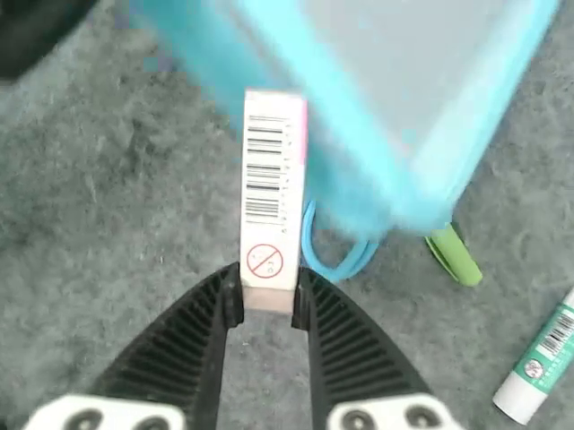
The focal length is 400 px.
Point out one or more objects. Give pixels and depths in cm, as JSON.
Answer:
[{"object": "small white barcode box", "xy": [268, 188], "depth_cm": 11.0}, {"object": "glue stick", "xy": [537, 359], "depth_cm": 22.7}]

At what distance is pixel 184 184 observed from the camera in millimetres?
204

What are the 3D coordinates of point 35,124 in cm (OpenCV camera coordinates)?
(-12.4, -4.4, 19.4)

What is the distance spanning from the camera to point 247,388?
224mm

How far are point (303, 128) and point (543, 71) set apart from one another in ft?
0.58

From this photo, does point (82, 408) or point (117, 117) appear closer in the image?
point (82, 408)

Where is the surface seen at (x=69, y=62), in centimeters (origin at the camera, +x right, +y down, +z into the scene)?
(-10.7, -7.2, 19.1)

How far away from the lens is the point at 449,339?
0.23 metres

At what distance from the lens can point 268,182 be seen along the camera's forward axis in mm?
110

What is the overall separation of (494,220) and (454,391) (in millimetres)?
102

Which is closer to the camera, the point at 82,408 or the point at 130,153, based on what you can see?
the point at 82,408

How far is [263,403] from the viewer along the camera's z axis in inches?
8.91

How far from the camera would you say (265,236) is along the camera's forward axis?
0.367 ft

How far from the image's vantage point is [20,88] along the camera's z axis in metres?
0.19

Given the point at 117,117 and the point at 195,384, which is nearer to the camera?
the point at 195,384

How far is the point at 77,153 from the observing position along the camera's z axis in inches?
7.78
